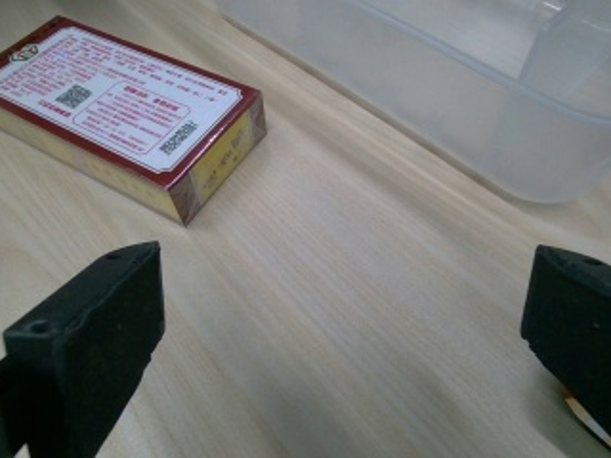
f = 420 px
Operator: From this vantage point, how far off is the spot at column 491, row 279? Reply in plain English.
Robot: Looks like 14.4 centimeters.
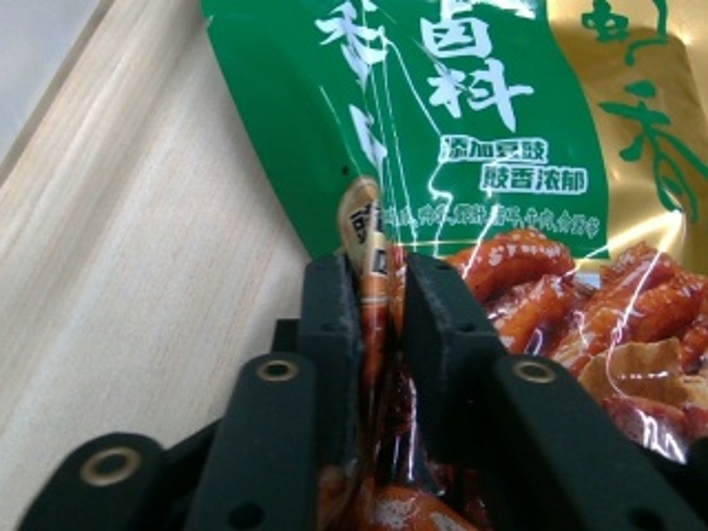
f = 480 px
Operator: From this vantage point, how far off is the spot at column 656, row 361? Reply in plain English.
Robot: Looks like 9.0 centimeters.
